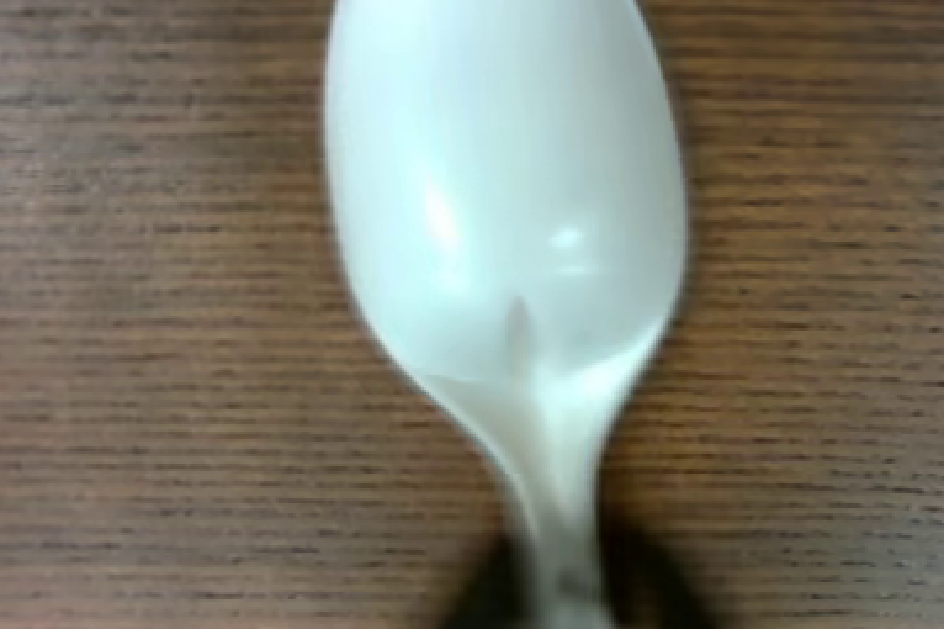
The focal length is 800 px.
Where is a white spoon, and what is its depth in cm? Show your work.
Location: (504, 171)
Opposite edges: (363, 313), (684, 259)
Apparent size = √((684 - 363)² + (313 - 259)²) = 326 px
Actual size ≈ 3.5 cm
Depth = focal length · actual size / apparent size = 800 · 3.5 / 326 = 8.6 cm
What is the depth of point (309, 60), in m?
0.086
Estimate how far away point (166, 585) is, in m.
0.098
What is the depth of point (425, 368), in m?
0.088
